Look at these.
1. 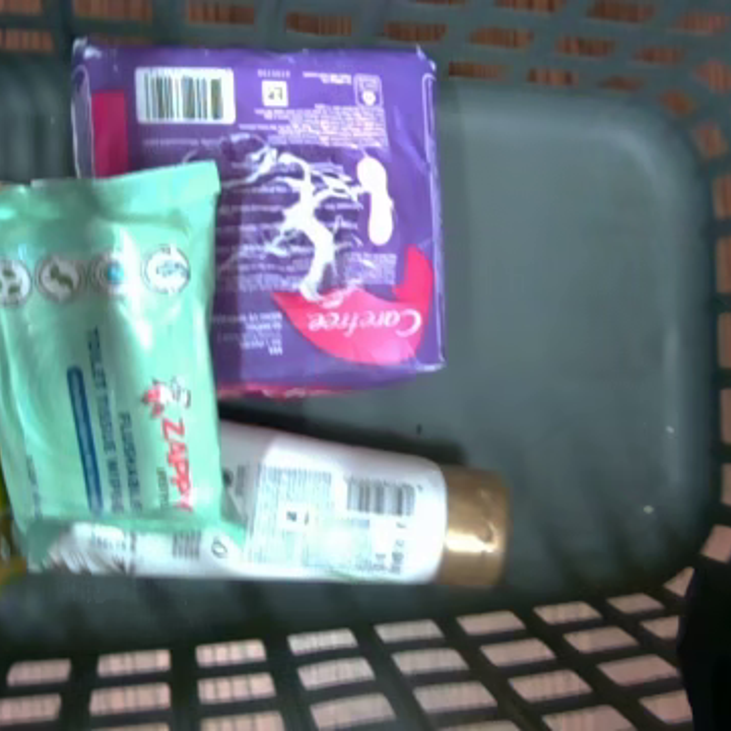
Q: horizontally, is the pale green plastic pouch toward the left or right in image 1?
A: left
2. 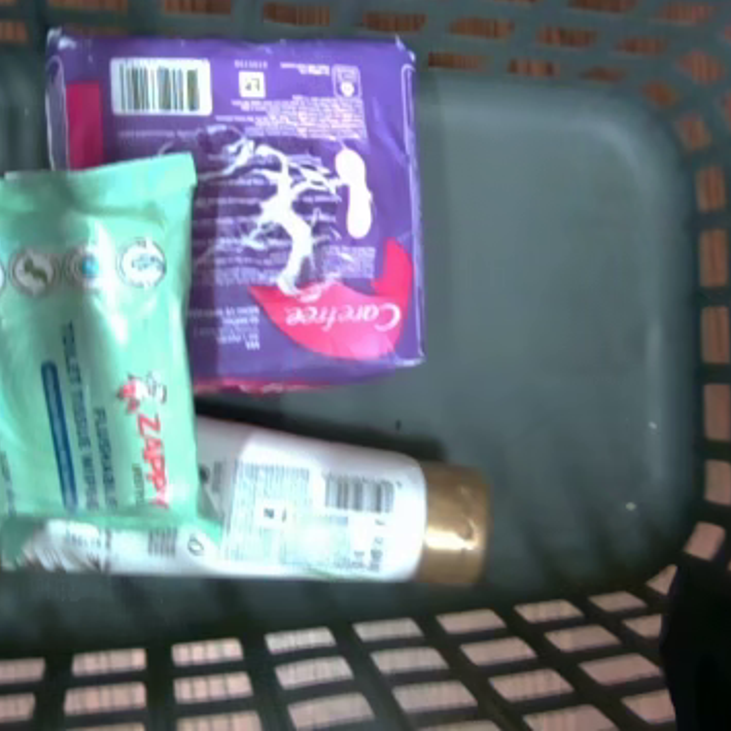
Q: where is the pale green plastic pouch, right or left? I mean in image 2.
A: left
